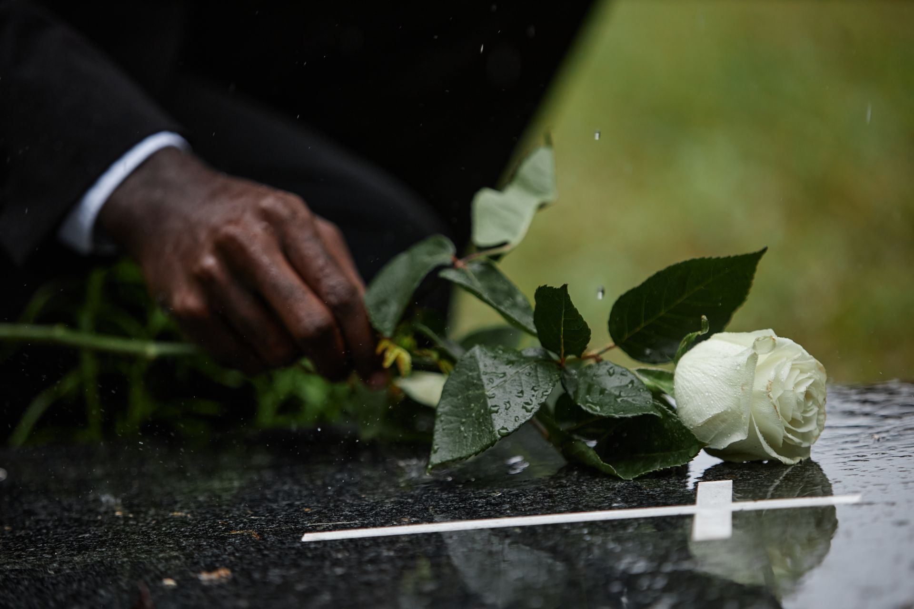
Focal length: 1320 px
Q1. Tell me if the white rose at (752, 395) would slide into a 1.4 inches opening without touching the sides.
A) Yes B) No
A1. B

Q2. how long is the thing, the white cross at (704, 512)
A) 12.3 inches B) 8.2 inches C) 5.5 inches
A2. B

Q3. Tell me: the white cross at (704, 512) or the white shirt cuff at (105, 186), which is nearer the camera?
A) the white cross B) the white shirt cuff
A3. A

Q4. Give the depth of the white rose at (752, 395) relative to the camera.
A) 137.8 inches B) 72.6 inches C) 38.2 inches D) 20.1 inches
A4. D

